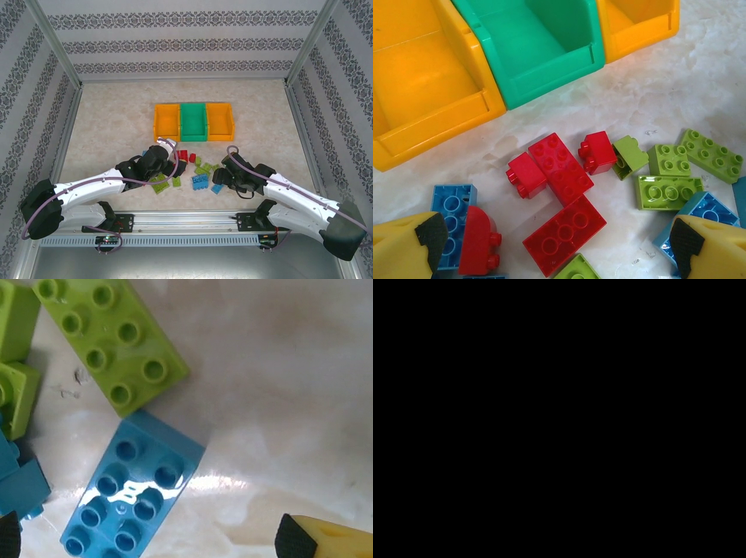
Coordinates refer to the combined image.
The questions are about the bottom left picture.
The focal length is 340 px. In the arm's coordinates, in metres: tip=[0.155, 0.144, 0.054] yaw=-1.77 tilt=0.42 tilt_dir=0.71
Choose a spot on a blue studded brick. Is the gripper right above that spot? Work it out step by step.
Blue studded brick: at (131, 495)
Spot straight below the gripper: (172, 489)
Error right in the picture: about -0.015 m
Error up in the picture: about -0.005 m
Picture right, in the arm's axes = (cos(yaw), sin(yaw)) = (cos(-1.77), sin(-1.77)) = (-0.198, -0.980)
Picture up, in the arm's axes = (-sin(yaw), cos(yaw)) = (0.980, -0.198)
Move = error right * picture right + error up * picture up = -0.015 * (-0.198, -0.980) + (-0.005) * (0.980, -0.198) = (-0.002, 0.016) m
New position = tip + move = (0.155, 0.144) + (-0.002, 0.016) = (0.153, 0.160) m
Distance to move = sqrt((-0.002)^2 + 0.016^2) = 0.016 m
Lined up (within 0.02 m)? 0.016 < 0.02, so yes
